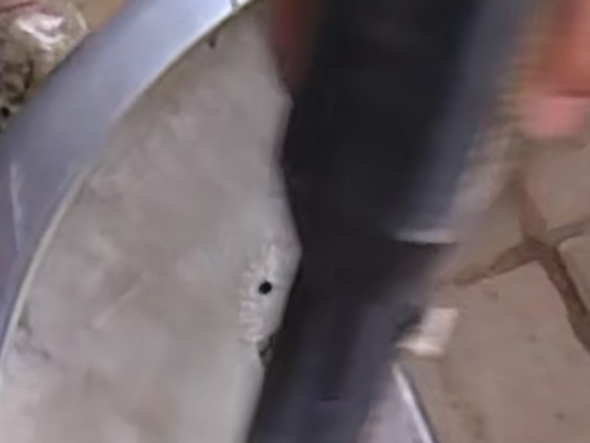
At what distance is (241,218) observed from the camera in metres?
0.458

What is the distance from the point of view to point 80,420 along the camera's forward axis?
430 mm

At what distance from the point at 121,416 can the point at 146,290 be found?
48 millimetres

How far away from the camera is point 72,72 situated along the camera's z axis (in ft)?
1.223

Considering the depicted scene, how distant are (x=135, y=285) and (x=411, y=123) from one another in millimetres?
254

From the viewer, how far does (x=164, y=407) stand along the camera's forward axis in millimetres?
435

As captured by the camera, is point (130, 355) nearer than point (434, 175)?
No

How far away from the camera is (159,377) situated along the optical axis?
43.9 centimetres

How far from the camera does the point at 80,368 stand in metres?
0.436

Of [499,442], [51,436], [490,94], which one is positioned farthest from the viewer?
[499,442]

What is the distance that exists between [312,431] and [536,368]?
50.5 cm

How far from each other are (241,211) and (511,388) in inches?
13.23

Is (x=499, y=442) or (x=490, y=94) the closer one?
(x=490, y=94)

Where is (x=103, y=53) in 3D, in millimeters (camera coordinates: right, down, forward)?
(-61, -54, 373)

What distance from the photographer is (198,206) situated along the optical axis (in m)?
0.461

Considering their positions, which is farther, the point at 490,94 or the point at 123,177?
the point at 123,177

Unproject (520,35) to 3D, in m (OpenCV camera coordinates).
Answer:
(0.041, -0.033, 0.205)

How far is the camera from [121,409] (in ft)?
1.423

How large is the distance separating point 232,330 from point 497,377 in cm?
33.9

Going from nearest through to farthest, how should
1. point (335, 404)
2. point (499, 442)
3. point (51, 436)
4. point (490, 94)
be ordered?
point (490, 94)
point (335, 404)
point (51, 436)
point (499, 442)

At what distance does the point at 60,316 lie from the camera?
443mm

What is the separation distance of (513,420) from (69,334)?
37.2cm

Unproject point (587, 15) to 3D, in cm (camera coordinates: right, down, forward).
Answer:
(6.0, -4.2, 23.3)
